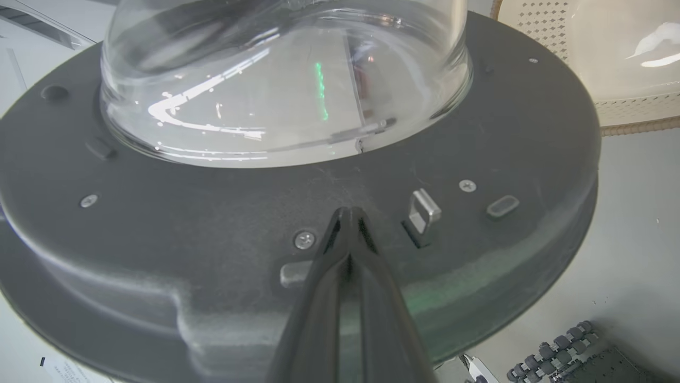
pixel <608, 64> observed depth ... 32.7 centimetres
depth of pixel <605, 103> ... 34.1 centimetres
pixel <615, 296> ↔ pixel <608, 64> distance ... 34.0 centimetres
pixel <615, 296> observed depth ... 38.0 centimetres
direct distance pixel <615, 140>–pixel <620, 90> ... 6.7 centimetres
range to pixel <625, 138> ... 33.7 centimetres
sensor-to-pixel <620, 90> distance ... 32.5 centimetres
